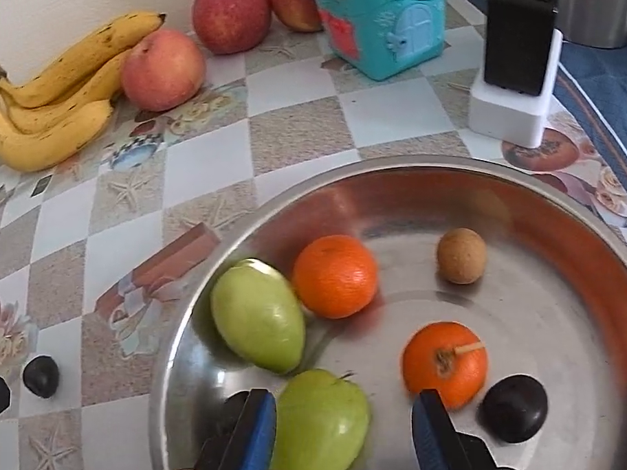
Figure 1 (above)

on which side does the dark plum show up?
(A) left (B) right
(B) right
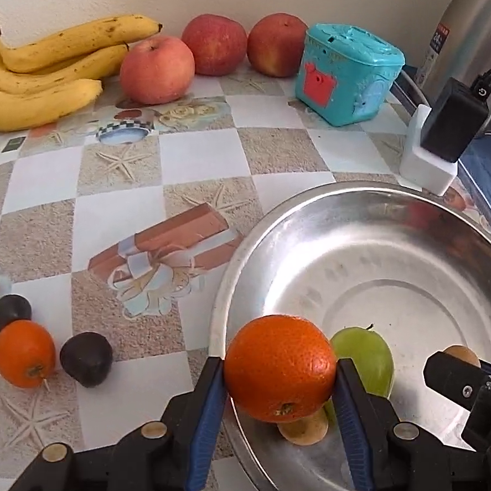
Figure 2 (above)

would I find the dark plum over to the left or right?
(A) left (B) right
(A) left
